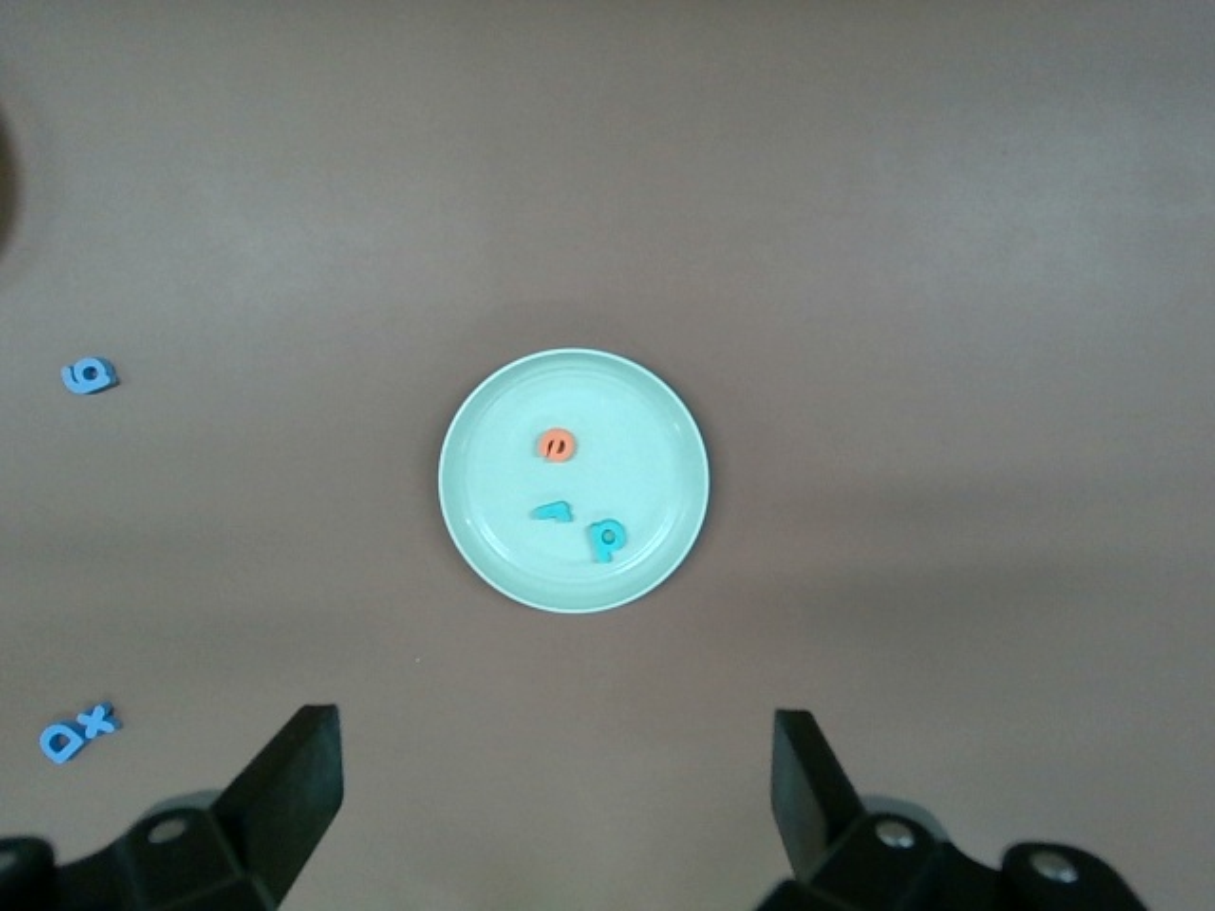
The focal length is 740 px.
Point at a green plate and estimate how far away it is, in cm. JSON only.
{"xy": [498, 541], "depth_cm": 56.6}
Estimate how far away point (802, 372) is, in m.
0.556
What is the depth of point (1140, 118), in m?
0.528
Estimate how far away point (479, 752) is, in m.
0.603
